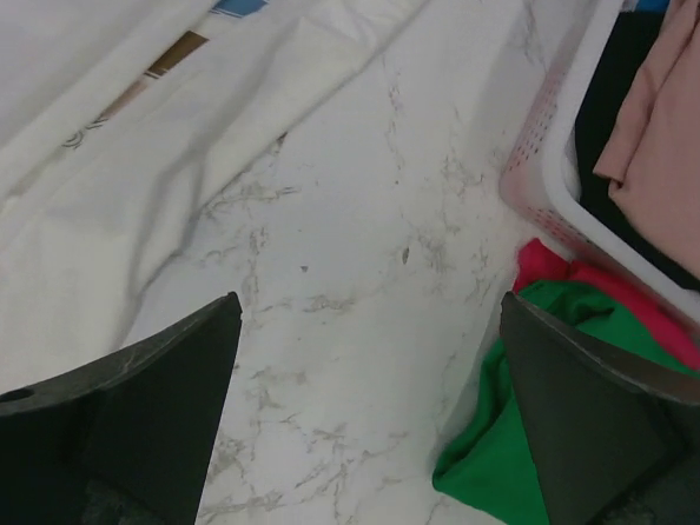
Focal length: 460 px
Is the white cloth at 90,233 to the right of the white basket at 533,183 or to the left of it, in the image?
left
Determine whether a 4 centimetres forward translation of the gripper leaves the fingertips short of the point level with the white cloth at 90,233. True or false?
True
